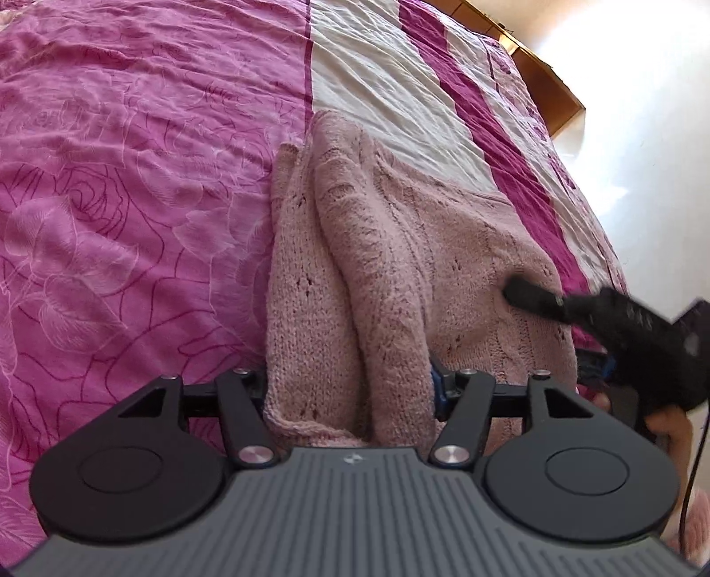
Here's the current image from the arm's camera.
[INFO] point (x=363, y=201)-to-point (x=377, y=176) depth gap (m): 0.038
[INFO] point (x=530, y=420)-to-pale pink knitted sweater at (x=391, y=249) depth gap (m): 0.064
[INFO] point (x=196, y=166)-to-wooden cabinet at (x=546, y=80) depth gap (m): 1.534
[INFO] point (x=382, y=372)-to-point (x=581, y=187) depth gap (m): 1.569
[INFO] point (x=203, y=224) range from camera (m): 0.165
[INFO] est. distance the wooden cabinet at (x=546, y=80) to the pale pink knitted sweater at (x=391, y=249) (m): 2.467
